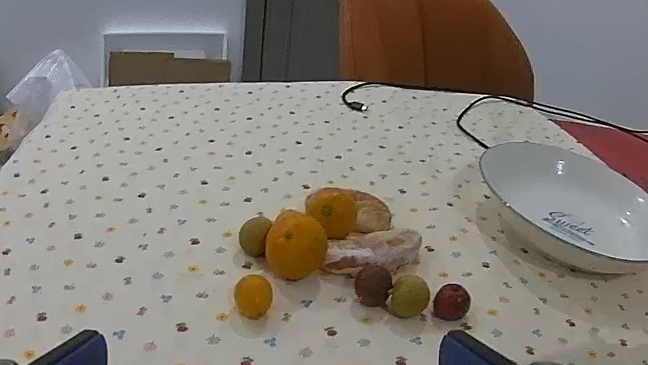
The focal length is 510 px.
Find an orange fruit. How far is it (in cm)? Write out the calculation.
Pixel: (298, 237)
Edges: (289, 279), (302, 213)
Apparent size = sqrt((302 - 289)**2 + (279 - 213)**2) = 67 px
Actual size ~ 4.4 cm
Distance from the camera = focal length * actual size / apparent size = 510 * 4.4 / 67 = 33.5 cm
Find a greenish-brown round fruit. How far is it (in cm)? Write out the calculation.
Pixel: (411, 293)
Edges: (404, 318), (415, 275)
Apparent size = sqrt((415 - 404)**2 + (318 - 275)**2) = 44 px
Actual size ~ 2.8 cm
Distance from the camera = focal length * actual size / apparent size = 510 * 2.8 / 44 = 32.5 cm
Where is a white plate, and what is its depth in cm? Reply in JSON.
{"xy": [581, 213], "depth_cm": 44.3}
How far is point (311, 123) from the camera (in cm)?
57.6
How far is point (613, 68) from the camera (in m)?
1.10
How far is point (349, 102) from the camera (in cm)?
64.0
